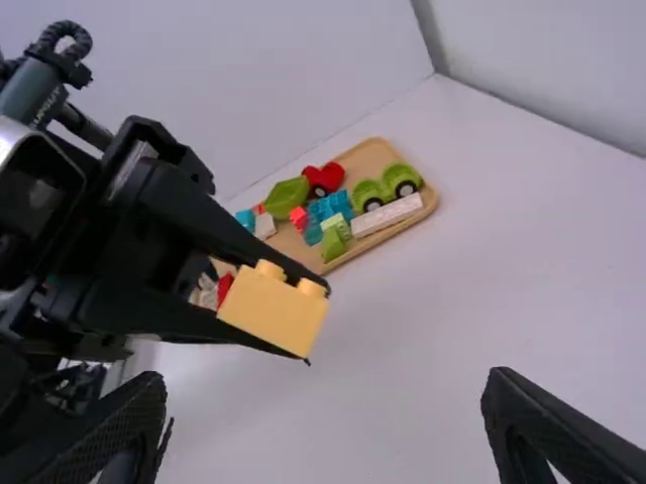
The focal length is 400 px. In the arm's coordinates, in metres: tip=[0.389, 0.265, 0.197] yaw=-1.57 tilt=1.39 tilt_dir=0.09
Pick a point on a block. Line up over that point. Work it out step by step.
Block: at (394, 212)
Going straight down, the gripper lands: below the image
Error right in the image ≈ -0.007 m
Error up in the image ≈ 0.375 m
Image right, in the arm's axes = (cos(yaw), sin(yaw)) = (cos(-1.57), sin(-1.57)) = (0.001, -1.000)
Image up, in the arm's axes = (-sin(yaw), cos(yaw)) = (1.000, 0.001)
Move = error right × image right + error up × image up = -0.007 × (0.001, -1.000) + 0.375 × (1.000, 0.001) = (0.375, 0.007) m
Goal = tip + move = (0.389, 0.265) + (0.375, 0.007) = (0.764, 0.272) m
Length of the move = √(0.375² + 0.007²) = 0.375 m
Lined up before moving (within 0.02 m)? 0.375 ≥ 0.02, so no
